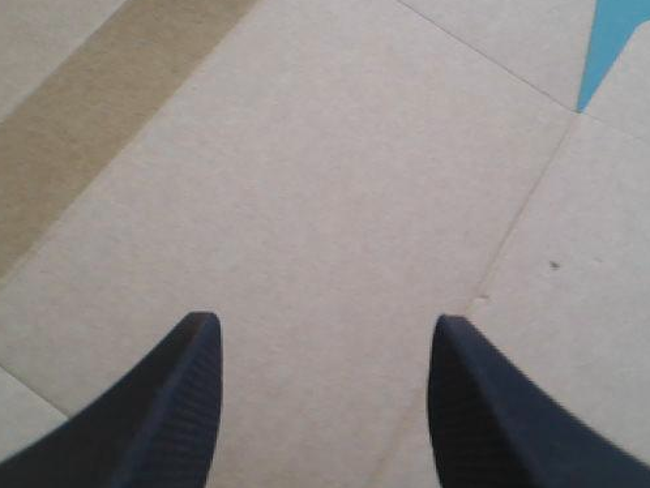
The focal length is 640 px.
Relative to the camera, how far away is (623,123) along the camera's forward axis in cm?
36.0

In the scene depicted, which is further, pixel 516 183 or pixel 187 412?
pixel 516 183

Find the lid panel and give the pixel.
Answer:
(333,168)

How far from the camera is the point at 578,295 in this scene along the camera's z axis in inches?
12.53

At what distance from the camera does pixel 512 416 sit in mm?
87

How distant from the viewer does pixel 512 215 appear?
0.319m

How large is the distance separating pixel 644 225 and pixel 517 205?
0.233 feet

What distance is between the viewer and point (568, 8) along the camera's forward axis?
37.5 centimetres

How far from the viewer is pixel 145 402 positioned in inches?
3.45

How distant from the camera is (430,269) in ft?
0.984

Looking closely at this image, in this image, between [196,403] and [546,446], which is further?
[196,403]

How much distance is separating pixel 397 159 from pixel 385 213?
1.20 inches

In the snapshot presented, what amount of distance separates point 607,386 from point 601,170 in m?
0.116

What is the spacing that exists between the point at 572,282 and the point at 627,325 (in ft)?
0.102

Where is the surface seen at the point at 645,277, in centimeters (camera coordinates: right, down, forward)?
(15.8, 1.6, 32.6)

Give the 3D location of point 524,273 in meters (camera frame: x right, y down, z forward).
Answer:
(0.097, 0.014, 0.318)

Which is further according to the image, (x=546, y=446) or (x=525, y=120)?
(x=525, y=120)

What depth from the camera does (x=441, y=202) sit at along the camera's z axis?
0.316 metres
